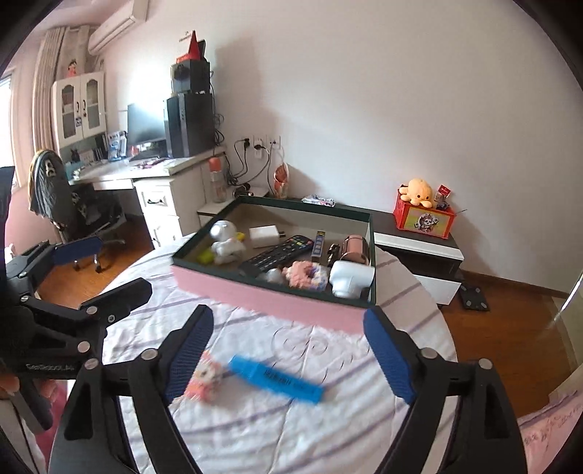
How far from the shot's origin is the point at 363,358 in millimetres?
231

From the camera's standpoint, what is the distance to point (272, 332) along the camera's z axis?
26.6cm

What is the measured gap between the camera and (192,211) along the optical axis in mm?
1161

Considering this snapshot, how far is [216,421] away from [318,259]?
27.3cm

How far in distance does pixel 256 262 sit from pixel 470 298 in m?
1.586

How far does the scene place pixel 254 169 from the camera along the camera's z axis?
136.4 centimetres

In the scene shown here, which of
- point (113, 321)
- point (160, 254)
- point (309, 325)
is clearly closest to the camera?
point (113, 321)

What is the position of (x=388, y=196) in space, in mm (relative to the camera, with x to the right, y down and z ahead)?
(613, -319, 1234)

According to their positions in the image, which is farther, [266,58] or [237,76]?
[237,76]

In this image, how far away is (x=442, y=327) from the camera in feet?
0.828

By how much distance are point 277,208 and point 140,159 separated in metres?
1.432

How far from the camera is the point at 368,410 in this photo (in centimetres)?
17.5

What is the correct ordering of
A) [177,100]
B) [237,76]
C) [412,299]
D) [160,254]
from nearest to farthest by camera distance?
[412,299] < [160,254] < [177,100] < [237,76]

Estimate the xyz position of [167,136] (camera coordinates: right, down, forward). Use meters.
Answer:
(-0.667, -0.630, 1.010)

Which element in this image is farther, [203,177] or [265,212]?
[203,177]

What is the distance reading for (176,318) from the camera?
0.273m

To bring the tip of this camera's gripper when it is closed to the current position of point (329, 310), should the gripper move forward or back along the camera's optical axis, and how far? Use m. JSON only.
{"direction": "forward", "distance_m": 0.122}

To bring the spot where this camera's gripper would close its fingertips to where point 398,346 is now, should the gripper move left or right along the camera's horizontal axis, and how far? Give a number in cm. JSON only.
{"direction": "right", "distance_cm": 4.3}

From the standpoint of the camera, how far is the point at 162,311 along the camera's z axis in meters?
0.279

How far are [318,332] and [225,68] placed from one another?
150.9 cm

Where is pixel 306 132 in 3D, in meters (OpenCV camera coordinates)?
(0.108, -0.673, 1.167)

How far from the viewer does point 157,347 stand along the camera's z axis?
0.231 metres

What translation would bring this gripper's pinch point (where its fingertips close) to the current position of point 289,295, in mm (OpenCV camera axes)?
(1, 17, 128)

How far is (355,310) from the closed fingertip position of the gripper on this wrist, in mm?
139

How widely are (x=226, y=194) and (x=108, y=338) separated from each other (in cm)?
113.0

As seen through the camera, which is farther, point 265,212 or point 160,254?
point 265,212

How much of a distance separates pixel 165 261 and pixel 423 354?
41.0cm
